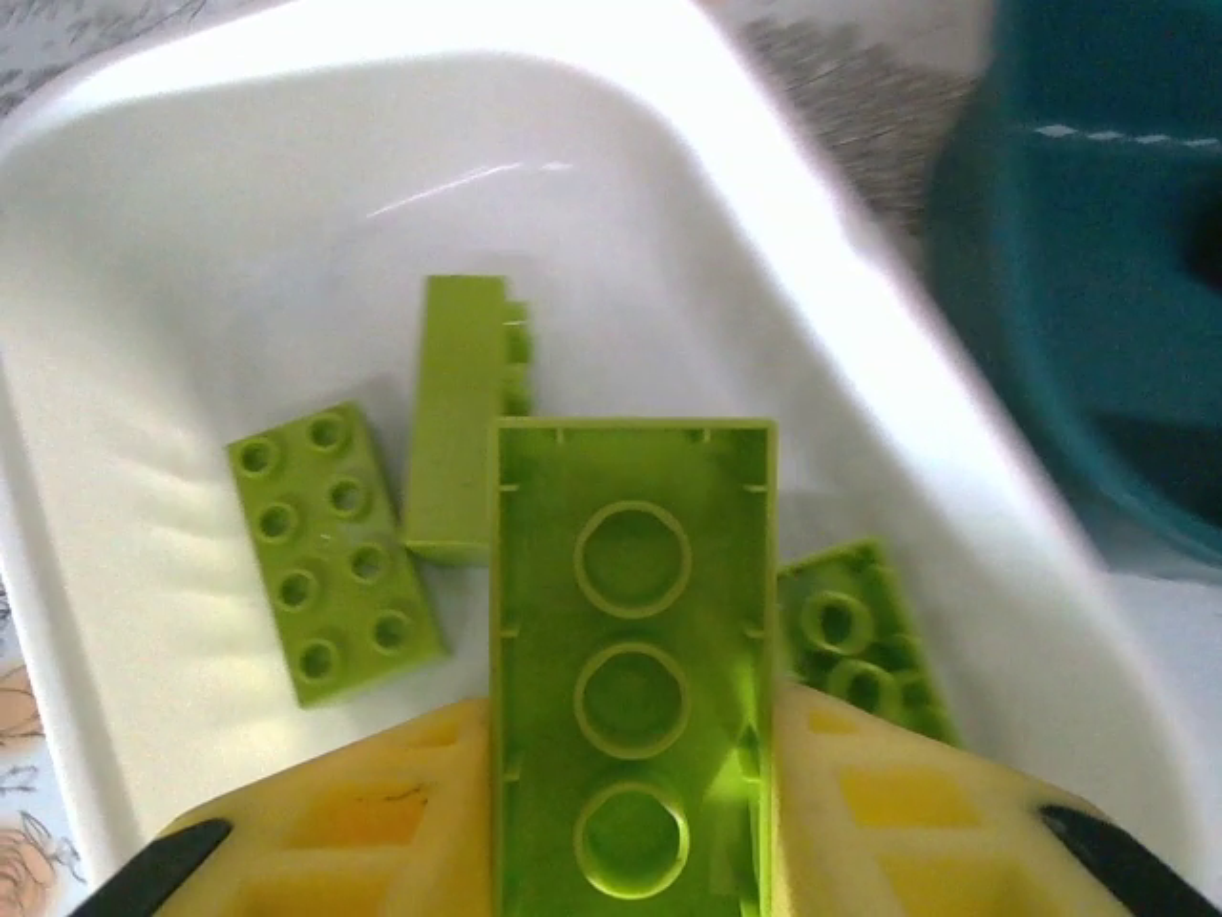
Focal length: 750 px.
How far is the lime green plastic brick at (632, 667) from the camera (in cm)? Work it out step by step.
True size ≈ 3.2 cm
Edge pixels: (493, 667), (768, 667)
Apparent size = 768 - 493 = 275 px
Distance from the camera = focal length × true size / apparent size = 750 × 3.2 / 275 = 8.7 cm
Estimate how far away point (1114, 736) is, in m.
0.129
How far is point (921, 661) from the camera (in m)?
0.163
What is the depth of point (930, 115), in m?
0.236
